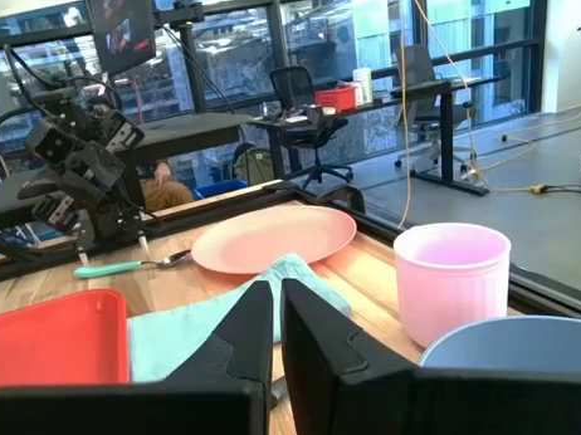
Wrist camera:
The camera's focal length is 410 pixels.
Operator: To line the hand up with the blue round bowl seen at (516, 343), how far left or right, and how far up or down?
A) left by 17.2cm, then up by 10.7cm
B) right by 17.2cm, then up by 10.7cm
C) right by 17.2cm, then down by 10.7cm
D) left by 17.2cm, then down by 10.7cm
Robot: C
Operator: how much further does the gripper need to advance to be level with the blue round bowl seen at (516, 343)
A) 21.3cm
B) 12.3cm
Robot: B
